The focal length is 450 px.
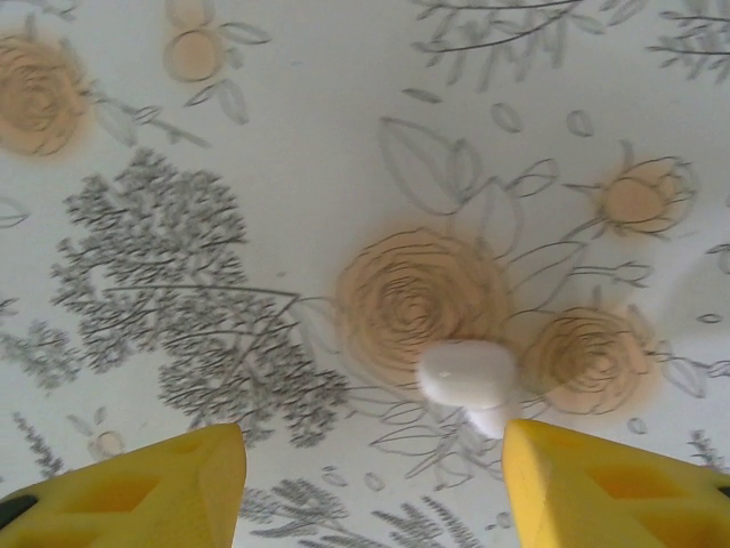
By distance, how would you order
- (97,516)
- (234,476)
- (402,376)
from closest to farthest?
(97,516)
(234,476)
(402,376)

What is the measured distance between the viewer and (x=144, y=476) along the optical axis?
7.1cm

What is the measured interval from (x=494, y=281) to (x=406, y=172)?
0.105 feet

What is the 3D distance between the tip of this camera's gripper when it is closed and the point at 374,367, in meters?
0.021

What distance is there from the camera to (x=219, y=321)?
11.1 cm

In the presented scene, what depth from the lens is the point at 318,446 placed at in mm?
115

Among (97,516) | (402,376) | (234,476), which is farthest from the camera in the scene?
(402,376)

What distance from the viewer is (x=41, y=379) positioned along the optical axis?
11.9cm

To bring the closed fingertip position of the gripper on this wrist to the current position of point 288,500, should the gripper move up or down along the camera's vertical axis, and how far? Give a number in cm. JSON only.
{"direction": "down", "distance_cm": 2.5}

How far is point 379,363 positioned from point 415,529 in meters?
0.047

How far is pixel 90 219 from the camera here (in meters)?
0.110

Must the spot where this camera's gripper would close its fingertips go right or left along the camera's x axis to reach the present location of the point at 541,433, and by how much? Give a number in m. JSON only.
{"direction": "right", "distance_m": 0.031}

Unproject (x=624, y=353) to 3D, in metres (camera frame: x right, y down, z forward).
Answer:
(0.060, 0.019, 0.103)

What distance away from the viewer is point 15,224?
11.2 cm

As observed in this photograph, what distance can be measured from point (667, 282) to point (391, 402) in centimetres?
7.0

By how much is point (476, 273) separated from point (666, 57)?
0.195ft

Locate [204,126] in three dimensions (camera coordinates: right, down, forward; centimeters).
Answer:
(-3.8, -3.4, 10.3)

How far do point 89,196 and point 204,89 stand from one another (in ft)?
0.130

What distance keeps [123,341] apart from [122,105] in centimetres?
5.8

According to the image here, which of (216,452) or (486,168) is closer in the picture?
(216,452)

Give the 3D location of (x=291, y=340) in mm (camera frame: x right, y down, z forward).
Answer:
(-19, 17, 110)

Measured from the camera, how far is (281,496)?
4.66 inches

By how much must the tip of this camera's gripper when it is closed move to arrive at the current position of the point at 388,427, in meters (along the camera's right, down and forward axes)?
(0.004, 0.003, 0.019)

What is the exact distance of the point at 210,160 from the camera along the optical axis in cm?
10.4

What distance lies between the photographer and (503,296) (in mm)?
104

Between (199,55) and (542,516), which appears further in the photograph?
(199,55)

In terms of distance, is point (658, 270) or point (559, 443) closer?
point (559, 443)
